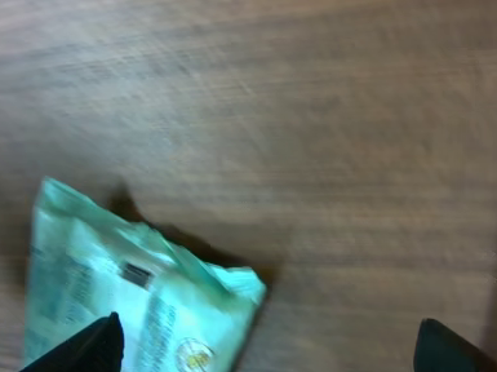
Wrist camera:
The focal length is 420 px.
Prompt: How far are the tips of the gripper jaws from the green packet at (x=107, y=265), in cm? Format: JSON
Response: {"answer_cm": 6.2}

